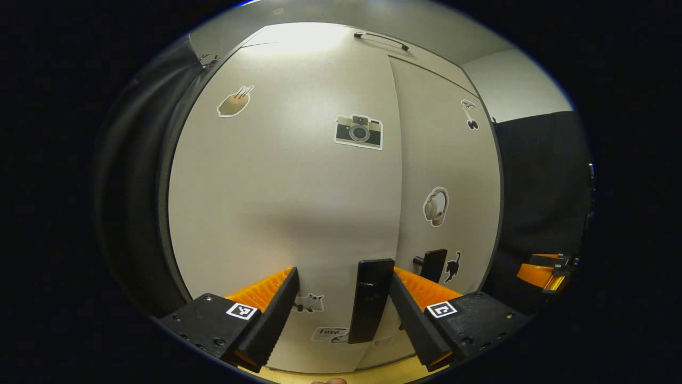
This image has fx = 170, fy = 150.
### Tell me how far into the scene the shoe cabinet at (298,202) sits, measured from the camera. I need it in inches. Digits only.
5.2

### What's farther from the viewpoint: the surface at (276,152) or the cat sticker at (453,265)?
cat sticker at (453,265)

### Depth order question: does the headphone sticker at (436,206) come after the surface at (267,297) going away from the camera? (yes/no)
Yes

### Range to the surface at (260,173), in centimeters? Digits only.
12.6

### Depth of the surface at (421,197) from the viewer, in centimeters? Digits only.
16.2

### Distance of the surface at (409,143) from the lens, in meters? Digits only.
0.161

